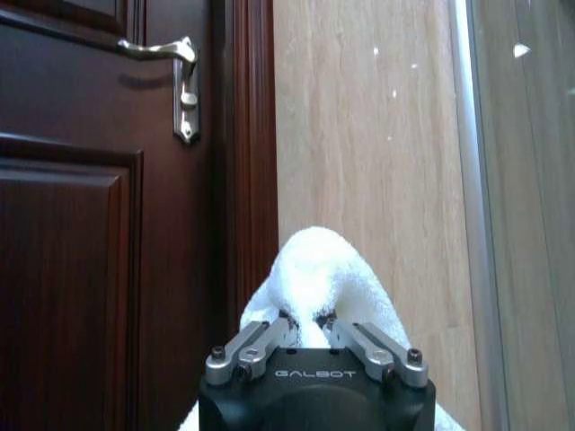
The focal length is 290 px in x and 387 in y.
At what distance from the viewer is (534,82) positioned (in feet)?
2.964

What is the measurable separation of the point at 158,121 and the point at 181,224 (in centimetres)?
14.1

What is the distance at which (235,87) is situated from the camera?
1.544 ft

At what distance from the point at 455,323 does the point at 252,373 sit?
64.6 centimetres

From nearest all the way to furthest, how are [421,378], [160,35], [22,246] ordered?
[421,378]
[22,246]
[160,35]

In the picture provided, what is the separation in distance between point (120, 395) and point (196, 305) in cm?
15.0

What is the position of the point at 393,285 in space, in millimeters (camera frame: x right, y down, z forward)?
(200, 99, 575)

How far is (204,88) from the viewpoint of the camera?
54.5cm

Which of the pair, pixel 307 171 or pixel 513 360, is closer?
pixel 307 171

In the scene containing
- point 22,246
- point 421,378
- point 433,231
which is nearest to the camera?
point 421,378

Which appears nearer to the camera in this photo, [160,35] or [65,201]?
[65,201]

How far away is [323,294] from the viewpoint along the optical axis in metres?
0.200

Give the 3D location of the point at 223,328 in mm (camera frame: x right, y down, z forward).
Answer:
(-107, 129, 456)

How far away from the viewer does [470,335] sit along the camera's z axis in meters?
0.655

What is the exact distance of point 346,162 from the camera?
0.555 meters

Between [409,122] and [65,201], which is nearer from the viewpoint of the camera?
[65,201]

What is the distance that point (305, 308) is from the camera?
0.632 ft

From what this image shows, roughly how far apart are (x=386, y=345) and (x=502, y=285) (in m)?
0.715

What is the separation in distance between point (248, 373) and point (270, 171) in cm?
35.7

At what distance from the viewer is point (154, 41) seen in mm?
515

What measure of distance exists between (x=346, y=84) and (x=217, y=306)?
39.2cm

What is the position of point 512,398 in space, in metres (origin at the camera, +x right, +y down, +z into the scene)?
(0.493, 0.302, 0.649)

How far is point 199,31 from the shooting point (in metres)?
0.550
